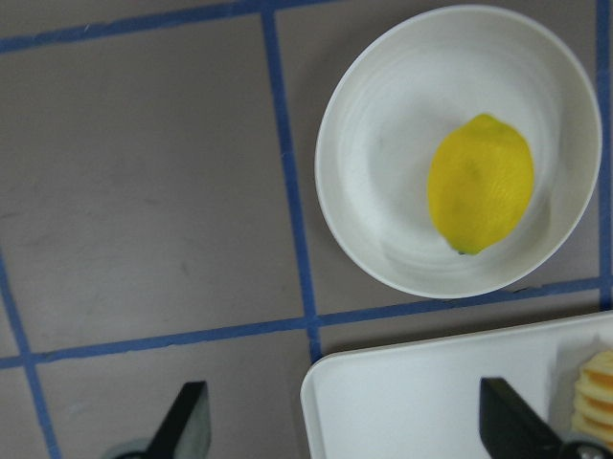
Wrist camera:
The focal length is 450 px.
what is the distance from camera to the point at (227, 405) minus the distance to the point at (164, 47)
Roughly is fine.
Approx. 66 mm
